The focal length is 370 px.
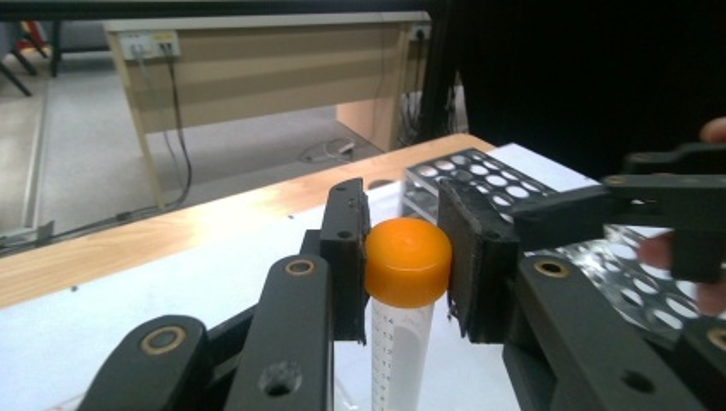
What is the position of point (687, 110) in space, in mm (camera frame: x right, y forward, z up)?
(773, 877, 226)

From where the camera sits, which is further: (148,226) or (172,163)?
(172,163)

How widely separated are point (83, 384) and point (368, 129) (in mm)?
1945

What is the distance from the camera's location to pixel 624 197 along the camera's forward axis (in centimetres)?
14.2

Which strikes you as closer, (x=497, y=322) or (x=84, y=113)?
(x=497, y=322)

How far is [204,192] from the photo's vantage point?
1663mm

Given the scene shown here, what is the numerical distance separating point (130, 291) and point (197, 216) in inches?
5.44

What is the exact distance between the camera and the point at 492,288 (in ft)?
0.250

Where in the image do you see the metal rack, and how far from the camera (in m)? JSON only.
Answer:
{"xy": [480, 175], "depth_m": 0.357}

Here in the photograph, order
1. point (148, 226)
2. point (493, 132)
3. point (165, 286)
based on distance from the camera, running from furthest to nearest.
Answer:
point (493, 132), point (148, 226), point (165, 286)

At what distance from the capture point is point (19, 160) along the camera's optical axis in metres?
1.822

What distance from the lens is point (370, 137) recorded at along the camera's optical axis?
210.2 cm

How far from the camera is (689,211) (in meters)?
0.135

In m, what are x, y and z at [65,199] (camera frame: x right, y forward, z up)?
(-1.272, 1.581, 0.025)

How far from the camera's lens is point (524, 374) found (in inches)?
2.63

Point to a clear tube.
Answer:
(401, 343)

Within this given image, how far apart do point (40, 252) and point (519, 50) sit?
1331mm

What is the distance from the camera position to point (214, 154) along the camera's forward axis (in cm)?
197.3

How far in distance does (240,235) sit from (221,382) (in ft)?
1.089

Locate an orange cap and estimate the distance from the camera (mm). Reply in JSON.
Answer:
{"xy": [408, 261], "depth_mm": 86}
